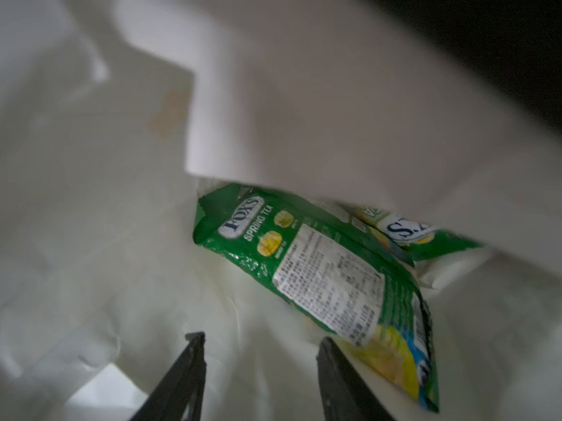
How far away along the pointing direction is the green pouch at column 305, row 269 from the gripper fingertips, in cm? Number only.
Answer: 4.3
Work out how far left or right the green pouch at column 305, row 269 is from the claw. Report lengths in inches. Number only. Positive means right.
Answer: +1.0
